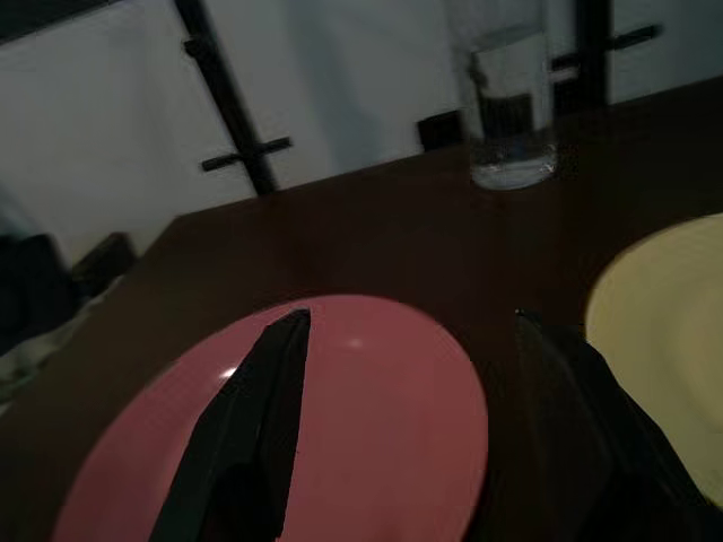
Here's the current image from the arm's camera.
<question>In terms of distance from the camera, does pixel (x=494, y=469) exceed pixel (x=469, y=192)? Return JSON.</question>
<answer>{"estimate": false}</answer>
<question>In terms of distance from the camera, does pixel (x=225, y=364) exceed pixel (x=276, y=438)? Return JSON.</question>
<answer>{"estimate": true}</answer>
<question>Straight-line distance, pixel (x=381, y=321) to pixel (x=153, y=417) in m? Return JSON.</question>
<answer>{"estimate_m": 0.142}</answer>
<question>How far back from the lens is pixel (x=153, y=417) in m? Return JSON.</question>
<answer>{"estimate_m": 0.260}</answer>
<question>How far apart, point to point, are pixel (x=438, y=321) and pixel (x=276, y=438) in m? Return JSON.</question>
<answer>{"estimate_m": 0.204}</answer>
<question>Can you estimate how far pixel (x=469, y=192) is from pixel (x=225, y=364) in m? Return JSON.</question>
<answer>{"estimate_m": 0.248}</answer>
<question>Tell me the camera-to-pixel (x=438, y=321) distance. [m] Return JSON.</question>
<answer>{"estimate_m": 0.270}</answer>
